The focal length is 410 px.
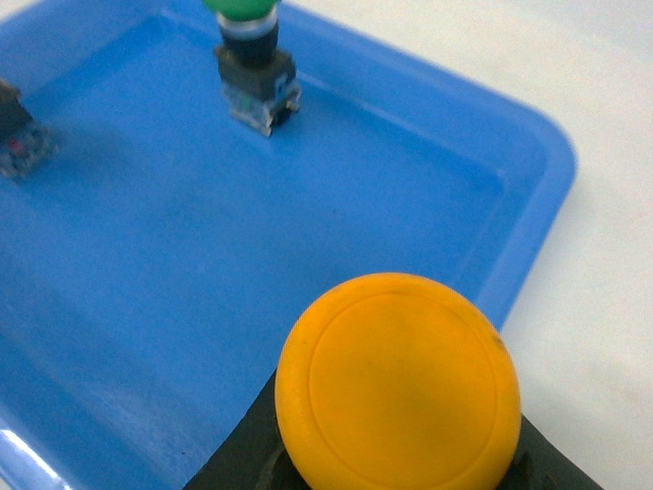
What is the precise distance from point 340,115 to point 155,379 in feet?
0.576

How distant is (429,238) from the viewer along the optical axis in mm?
206

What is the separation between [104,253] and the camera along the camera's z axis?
202 millimetres

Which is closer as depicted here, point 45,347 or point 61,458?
point 61,458

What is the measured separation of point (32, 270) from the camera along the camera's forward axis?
198 millimetres

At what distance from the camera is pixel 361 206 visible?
0.707 ft

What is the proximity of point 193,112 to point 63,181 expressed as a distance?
0.083 metres

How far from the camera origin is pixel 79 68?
0.270 meters

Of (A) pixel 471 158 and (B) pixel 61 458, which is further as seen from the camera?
(A) pixel 471 158

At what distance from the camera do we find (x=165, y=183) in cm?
22.3

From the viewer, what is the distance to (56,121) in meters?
0.246

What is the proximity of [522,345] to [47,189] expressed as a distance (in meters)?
0.259

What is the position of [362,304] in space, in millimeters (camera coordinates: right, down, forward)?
(5, 9, 70)

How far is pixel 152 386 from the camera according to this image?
0.560ft

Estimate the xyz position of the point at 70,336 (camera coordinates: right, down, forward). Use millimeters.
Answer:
(-118, 37, 181)

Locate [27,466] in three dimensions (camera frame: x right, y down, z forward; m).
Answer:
(-0.103, 0.071, 0.135)

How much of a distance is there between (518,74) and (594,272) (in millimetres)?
146

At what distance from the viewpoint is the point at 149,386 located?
17.1 cm

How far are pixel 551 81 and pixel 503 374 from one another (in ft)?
0.866

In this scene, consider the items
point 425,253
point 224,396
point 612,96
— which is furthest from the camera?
point 612,96

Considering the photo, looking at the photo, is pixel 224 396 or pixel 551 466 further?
pixel 224 396

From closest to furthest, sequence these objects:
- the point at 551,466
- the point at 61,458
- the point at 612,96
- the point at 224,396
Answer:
the point at 551,466 < the point at 61,458 < the point at 224,396 < the point at 612,96

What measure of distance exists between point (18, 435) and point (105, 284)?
2.83 inches
